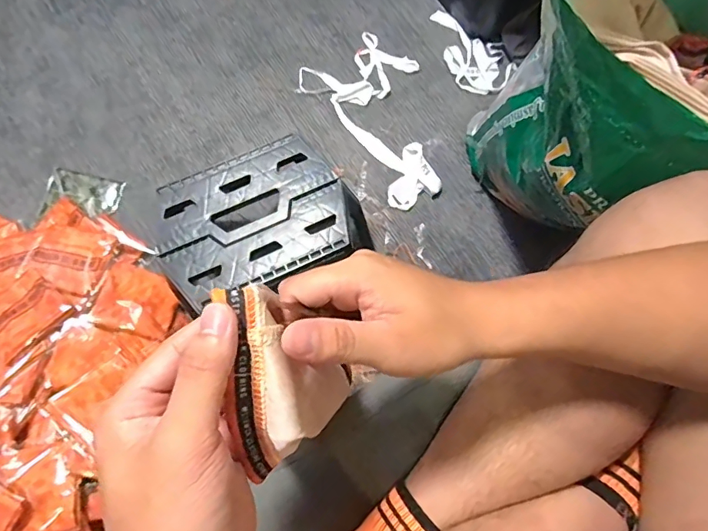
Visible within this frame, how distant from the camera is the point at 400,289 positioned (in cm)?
25.0

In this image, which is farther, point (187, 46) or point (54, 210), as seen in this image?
point (187, 46)

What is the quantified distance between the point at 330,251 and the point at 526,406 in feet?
1.179

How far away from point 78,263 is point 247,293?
741mm

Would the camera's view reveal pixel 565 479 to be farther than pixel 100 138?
No

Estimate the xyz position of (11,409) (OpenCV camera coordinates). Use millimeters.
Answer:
(-524, 220, 723)

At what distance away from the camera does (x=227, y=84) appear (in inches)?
38.40

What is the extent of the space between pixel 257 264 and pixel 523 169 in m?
0.385

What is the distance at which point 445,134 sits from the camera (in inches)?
36.87

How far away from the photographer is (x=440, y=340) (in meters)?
0.242

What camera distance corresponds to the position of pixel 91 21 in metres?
1.023

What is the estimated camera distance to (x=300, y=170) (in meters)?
0.679

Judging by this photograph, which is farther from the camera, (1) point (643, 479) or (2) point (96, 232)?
(2) point (96, 232)

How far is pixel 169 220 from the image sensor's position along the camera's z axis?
670mm

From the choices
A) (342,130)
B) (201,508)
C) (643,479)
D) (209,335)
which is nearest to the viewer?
(201,508)

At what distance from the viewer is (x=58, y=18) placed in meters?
1.032

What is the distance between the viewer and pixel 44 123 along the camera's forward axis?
968 mm

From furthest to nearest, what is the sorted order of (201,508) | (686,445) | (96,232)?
1. (96,232)
2. (686,445)
3. (201,508)

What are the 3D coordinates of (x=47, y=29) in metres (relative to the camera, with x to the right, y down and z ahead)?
(-0.671, -0.518, 1.024)

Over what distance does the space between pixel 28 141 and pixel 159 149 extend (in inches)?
10.59

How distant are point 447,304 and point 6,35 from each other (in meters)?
1.237

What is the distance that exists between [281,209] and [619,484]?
0.510 m

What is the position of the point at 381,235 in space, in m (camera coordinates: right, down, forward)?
(0.054, -0.058, 0.881)
